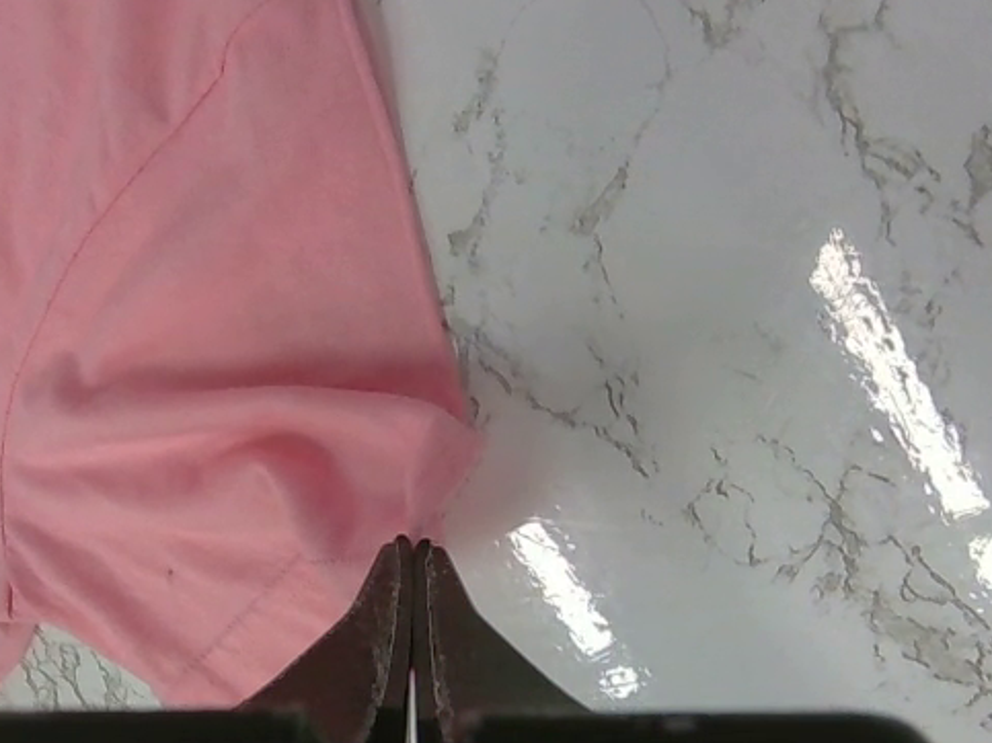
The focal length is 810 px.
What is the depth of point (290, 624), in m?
0.22
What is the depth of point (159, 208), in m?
0.19
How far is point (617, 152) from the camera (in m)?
0.16
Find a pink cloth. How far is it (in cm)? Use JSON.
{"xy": [116, 378], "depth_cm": 21.6}
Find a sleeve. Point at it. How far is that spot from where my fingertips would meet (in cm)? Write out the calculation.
Where the fingertips would meet: at (415, 563), depth ≈ 14.9 cm
Sleeve: at (239, 407), depth ≈ 20.2 cm
Ahead = object depth - fingertip depth = 20.2 - 14.9 = 5.3 cm
Right of the fingertips ≈ -4.5 cm
Down from the fingertips ≈ -3.2 cm
Total distance = sqrt(ahead^2 + right^2 + down^2) = sqrt(5.3^2 + (-4.5)^2 + (-3.2)^2) = 7.7 cm
